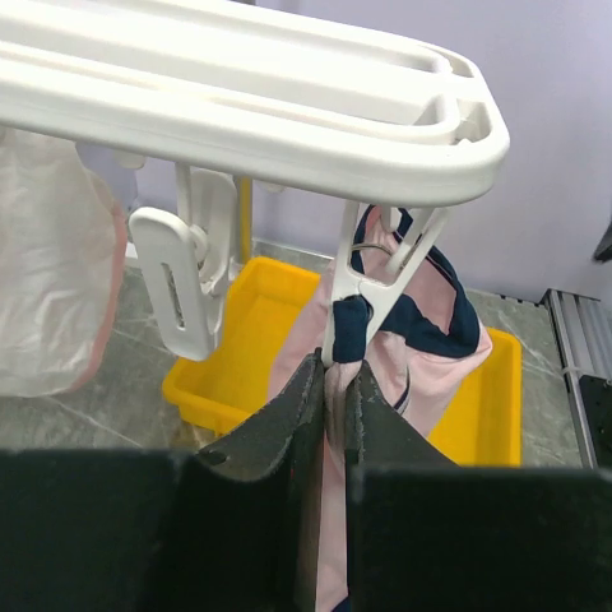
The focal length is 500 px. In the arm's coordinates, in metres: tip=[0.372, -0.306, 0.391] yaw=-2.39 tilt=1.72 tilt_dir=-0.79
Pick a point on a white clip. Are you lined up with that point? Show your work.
White clip: pixel (349, 283)
Going straight down, the gripper lands at: (340, 368)
Gap right in the image ~ -0.002 m
Gap up in the image ~ 0.001 m
Image right, in the arm's axes = (cos(yaw), sin(yaw)) = (cos(-2.39), sin(-2.39)) = (-0.731, -0.683)
Image up, in the arm's axes = (-sin(yaw), cos(yaw)) = (0.683, -0.731)
Move = gap right * image right + gap up * image up = -0.002 * (-0.731, -0.683) + 0.001 * (0.683, -0.731) = (0.002, 0.001) m
Goal = tip + move = (0.372, -0.306) + (0.002, 0.001) = (0.374, -0.305) m
Length of the move = sqrt(0.002**2 + 0.001**2) = 0.002 m
Lined up (within 0.02 m)? 0.002 < 0.02, so yes
